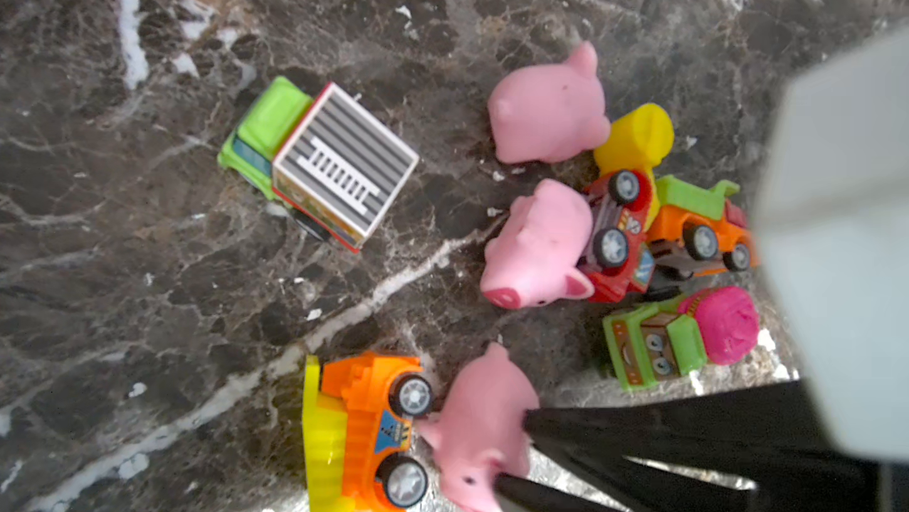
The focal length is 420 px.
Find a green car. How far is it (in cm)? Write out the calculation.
Location: (248, 153)
Edges: (246, 177), (304, 92)
Span in pixels = √((304 − 246)² + (177 − 92)²) = 103 px
Real span ≈ 2.8 cm
Depth = focal length × real span / span in pixels = 420 × 2.8 / 103 = 11.4 cm
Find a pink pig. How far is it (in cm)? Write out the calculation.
Location: (478, 438)
Edges: (440, 483), (530, 382)
Span in pixels = √((530 − 440)² + (483 − 382)²) = 135 px
Real span ≈ 4.2 cm
Depth = focal length × real span / span in pixels = 420 × 4.2 / 135 = 13.1 cm
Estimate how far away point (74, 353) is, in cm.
12.0
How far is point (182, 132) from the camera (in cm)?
12.9
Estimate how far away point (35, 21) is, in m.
0.118
